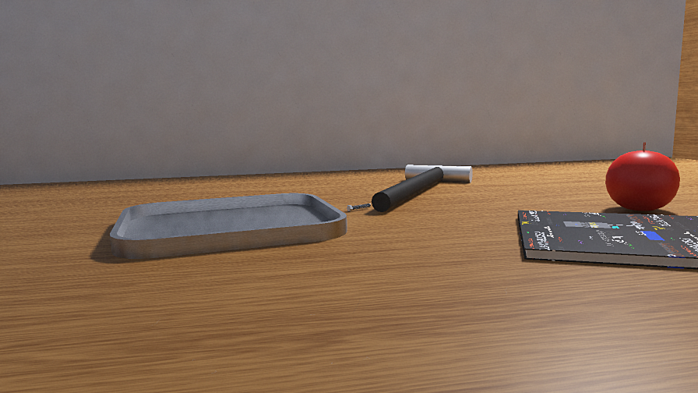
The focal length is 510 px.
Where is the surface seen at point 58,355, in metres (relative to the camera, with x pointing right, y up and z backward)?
(-0.155, -0.084, -0.273)

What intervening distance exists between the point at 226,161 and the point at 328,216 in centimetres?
49.0

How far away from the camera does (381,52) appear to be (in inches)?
40.56

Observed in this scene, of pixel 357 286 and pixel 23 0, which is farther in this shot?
pixel 23 0

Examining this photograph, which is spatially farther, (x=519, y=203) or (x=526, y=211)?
(x=519, y=203)

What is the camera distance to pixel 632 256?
1.321 ft

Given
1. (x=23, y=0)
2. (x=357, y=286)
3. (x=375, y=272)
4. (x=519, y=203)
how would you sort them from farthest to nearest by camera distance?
(x=23, y=0), (x=519, y=203), (x=375, y=272), (x=357, y=286)

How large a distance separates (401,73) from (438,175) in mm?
310

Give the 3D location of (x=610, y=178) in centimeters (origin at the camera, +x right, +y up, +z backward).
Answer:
(30.6, 2.1, -60.1)

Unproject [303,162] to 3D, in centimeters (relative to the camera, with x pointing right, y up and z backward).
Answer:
(-9.2, 6.9, -103.9)

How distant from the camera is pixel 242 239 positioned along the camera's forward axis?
1.552 feet

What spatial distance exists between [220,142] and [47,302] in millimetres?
680

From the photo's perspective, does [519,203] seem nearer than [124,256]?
No

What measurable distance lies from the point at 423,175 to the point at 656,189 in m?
0.30

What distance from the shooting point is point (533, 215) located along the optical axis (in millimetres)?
547

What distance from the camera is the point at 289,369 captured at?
253mm

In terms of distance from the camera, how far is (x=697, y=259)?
0.39m

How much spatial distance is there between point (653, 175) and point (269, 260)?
43.1 centimetres

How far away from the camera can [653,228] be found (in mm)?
479

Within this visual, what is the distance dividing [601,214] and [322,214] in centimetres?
30.7

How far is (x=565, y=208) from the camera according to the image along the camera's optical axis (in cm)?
62.6

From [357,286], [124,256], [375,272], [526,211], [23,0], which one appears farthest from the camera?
[23,0]

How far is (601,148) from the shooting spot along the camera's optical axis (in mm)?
1151
